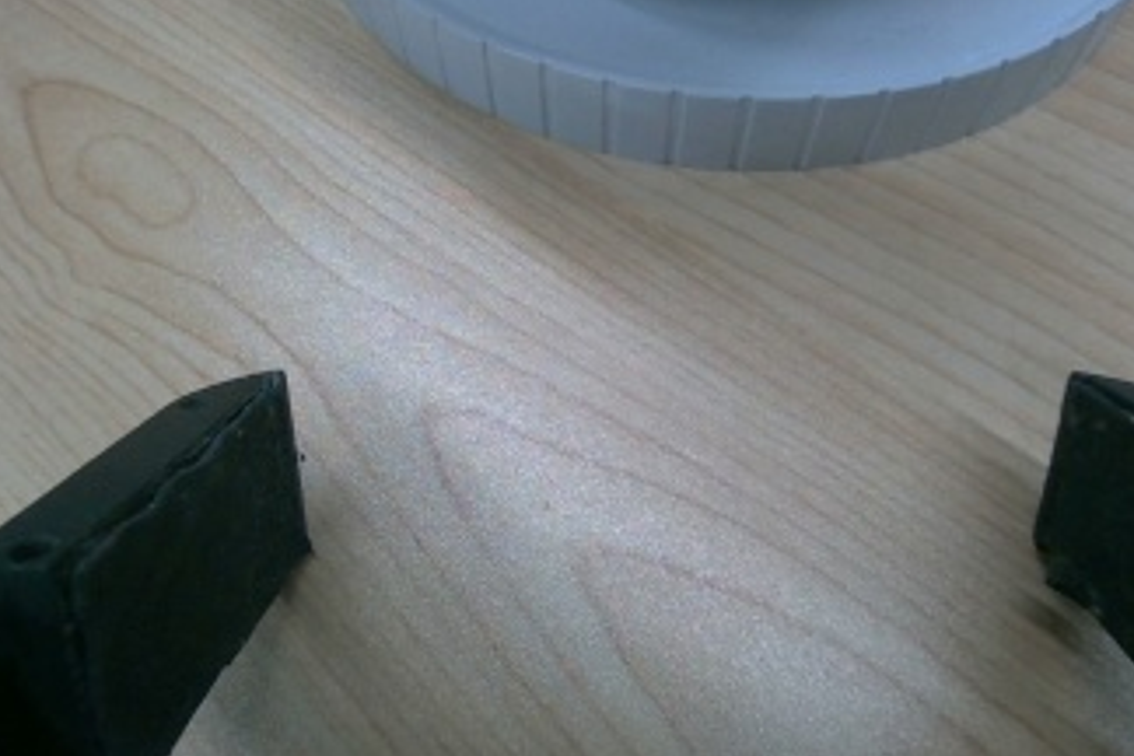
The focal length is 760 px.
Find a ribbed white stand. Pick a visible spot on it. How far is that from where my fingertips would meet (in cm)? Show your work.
Where the fingertips would meet: at (660, 393), depth ~ 11.2 cm
Ribbed white stand: at (841, 61), depth ~ 11.4 cm
Forward = object depth - fingertip depth = 11.4 - 11.2 = 0.2 cm
Right of the fingertips ~ 2.7 cm
Down from the fingertips ~ -5.0 cm
Total distance = sqrt(forward**2 + right**2 + down**2) = sqrt(0.2**2 + 2.7**2 + (-5.0)**2) = 5.7 cm
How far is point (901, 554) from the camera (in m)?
0.09
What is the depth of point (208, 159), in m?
0.12
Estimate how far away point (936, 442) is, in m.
0.10
